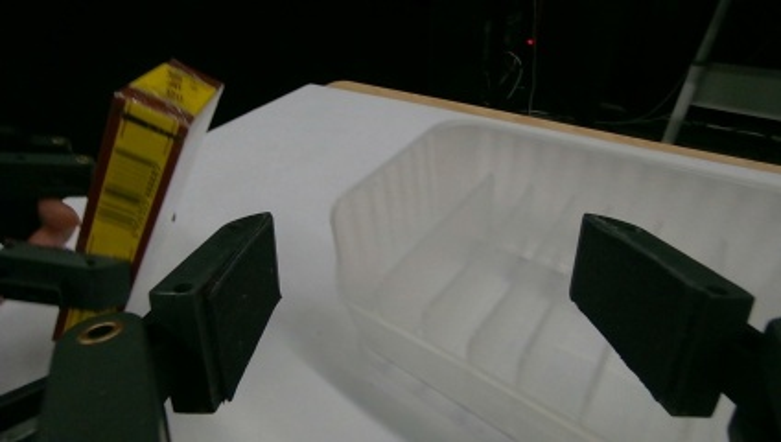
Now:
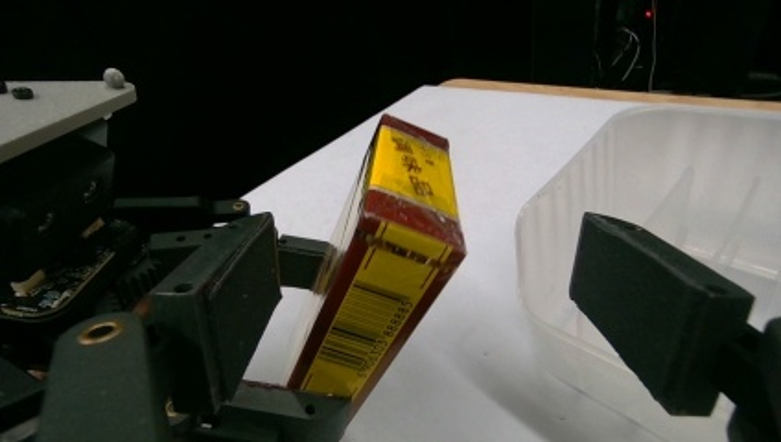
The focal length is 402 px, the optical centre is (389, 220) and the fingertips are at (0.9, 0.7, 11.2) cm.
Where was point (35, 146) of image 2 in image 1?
out of view
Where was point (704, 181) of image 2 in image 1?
[502, 186]
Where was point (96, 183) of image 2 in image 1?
out of view
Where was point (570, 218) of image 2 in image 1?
[390, 212]
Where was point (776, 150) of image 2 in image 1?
[543, 163]
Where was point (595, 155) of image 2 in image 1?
[415, 158]
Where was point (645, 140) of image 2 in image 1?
[460, 149]
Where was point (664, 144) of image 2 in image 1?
[474, 153]
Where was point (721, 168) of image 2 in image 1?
[512, 176]
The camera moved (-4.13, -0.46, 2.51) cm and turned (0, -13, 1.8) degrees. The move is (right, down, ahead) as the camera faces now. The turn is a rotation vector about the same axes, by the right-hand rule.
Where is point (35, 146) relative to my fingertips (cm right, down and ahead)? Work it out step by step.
In image 1: out of view, so can't triangulate
Estimated depth ≈ 11.4 cm
Right of the camera = (x - centre x) * depth / focal length = (35 - 389) * 11.4 / 402 = -10.0 cm
Down from the camera = (y - centre y) * depth / focal length = (146 - 220) * 11.4 / 402 = -2.1 cm
Offset = (right, down, depth) - fingertips = (-10.0, -2.1, 11.4) - (0.9, 0.7, 11.2) = (-10.9, -2.8, 0.2) cm
If I closed now, would that point be between the fingertips? no
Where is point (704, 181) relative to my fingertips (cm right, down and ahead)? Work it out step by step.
In image 1: (502, 186)
Lens distortion: small
Without the rotation = (502, 186) rotated by (0, 13, -1.8) degrees = (608, 177)
Shift in x = 608 - 704 = -96 px
Pixels from centre = 608 - 389 = 219 px
Depth = (focal length * move right - pixels from centre * move ahead) / shift = (402 * (-4.13) - 219 * 2.51) / (-96) = (-1660.26 - 549.69) / (-96) = -2209.95 / (-96) = 23.0 cm
Right of the camera ≈ 18.2 cm
Down from the camera ≈ -2.3 cm
Offset = (right, down, depth) - fingertips = (18.2, -2.3, 23.0) - (0.9, 0.7, 11.2) = (17.3, -3.0, 11.8) cm
If I closed now, would that point be between the fingertips? no
